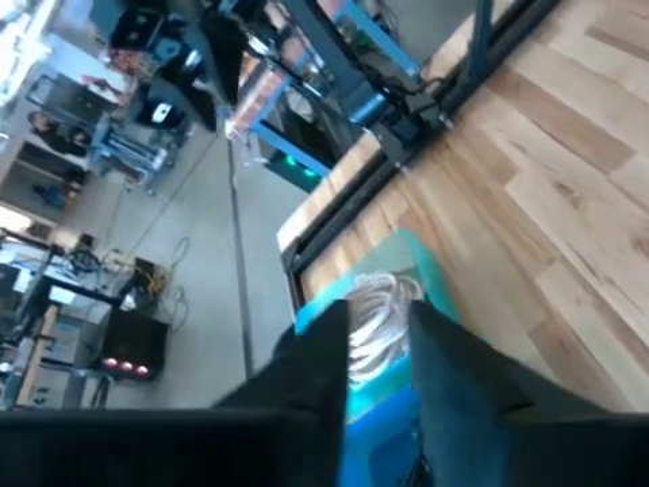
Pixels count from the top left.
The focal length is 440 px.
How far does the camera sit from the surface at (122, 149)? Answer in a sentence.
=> The depth of the surface at (122, 149) is 5.66 m.
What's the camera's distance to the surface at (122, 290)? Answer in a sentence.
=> Relative to the camera, the surface at (122, 290) sits at a depth of 4.56 m.
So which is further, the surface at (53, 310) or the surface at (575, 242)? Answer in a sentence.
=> Of the two, the surface at (53, 310) and the surface at (575, 242), the farther is the surface at (53, 310).
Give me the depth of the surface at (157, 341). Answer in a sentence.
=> Relative to the camera, the surface at (157, 341) sits at a depth of 3.70 m.
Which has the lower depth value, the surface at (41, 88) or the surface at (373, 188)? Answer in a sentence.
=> Of the surface at (41, 88) and the surface at (373, 188), the one in front from the camera's view is the surface at (373, 188).
